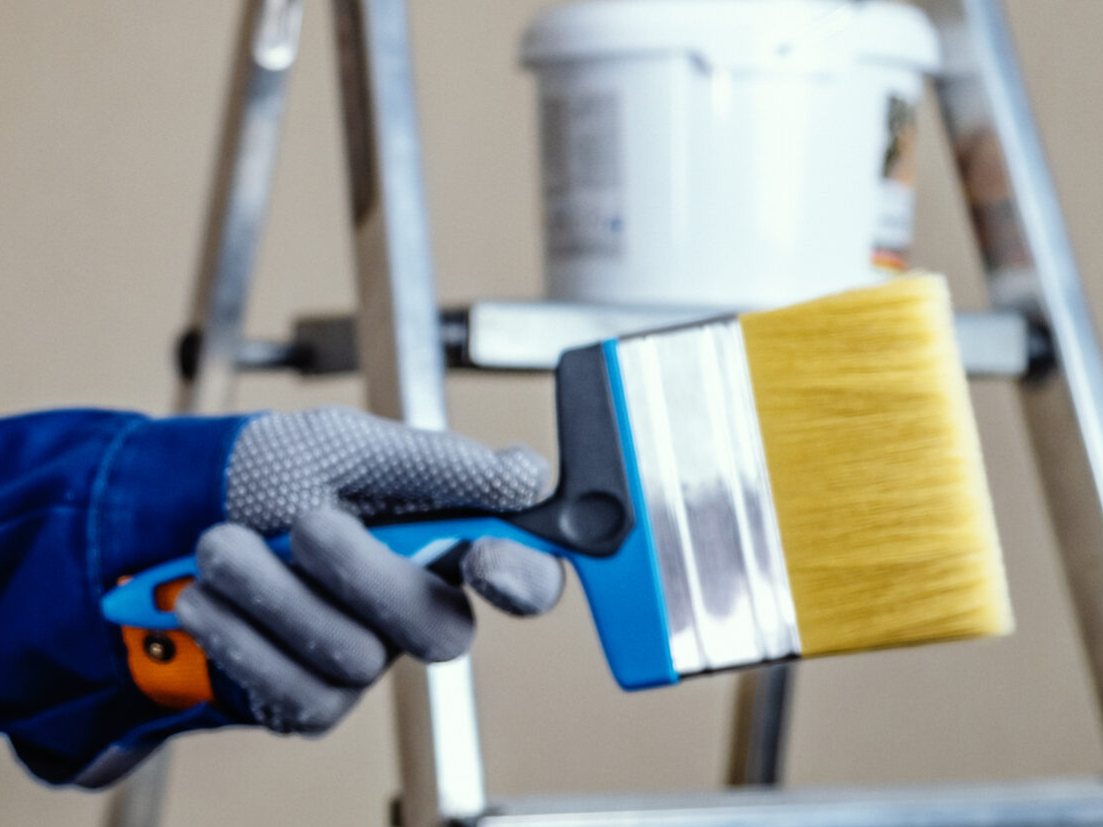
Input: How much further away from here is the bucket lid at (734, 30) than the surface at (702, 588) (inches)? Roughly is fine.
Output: 9 in
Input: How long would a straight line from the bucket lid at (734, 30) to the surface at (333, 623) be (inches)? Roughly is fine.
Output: 14 in
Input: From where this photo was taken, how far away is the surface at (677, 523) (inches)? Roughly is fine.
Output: 34 in
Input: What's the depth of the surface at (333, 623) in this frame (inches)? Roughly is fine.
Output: 34 in
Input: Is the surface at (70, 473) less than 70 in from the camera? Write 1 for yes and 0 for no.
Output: 1
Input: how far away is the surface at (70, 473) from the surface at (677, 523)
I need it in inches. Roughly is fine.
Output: 8 in
